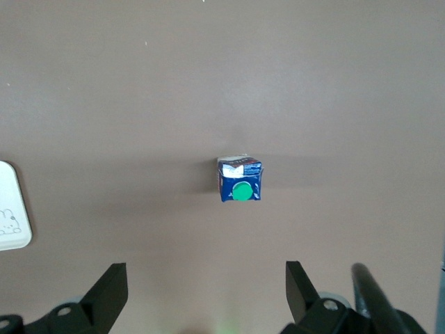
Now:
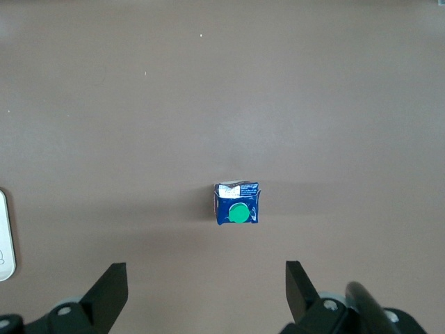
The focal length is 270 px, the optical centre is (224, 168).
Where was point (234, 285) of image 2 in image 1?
[237, 252]
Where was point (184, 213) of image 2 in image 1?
[189, 186]
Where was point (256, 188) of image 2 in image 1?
[259, 167]
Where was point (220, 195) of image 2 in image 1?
[224, 175]
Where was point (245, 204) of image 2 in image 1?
[249, 183]
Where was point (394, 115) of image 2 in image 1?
[402, 88]
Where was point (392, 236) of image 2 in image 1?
[389, 208]
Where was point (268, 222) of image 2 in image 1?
[270, 196]
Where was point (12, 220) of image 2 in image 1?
[23, 193]
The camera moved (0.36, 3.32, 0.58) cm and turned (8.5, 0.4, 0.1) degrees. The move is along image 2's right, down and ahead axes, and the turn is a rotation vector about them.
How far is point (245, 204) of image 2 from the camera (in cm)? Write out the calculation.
Same point in image 1: (249, 183)
Lens distortion: small
Corrected for the turn = (249, 183) rotated by (-8.5, -0.4, -0.1) degrees = (248, 224)
Parallax in y = 224 - 204 = 20 px
Pixels from centre = 224 - 168 = 56 px
Depth = (focal length × move down - pixels from centre × move ahead) / parallax = (270 × 3.32 - 56 × 0.58) / 20 = (896.4 - 32.48) / 20 = 863.92 / 20 = 43.2 cm
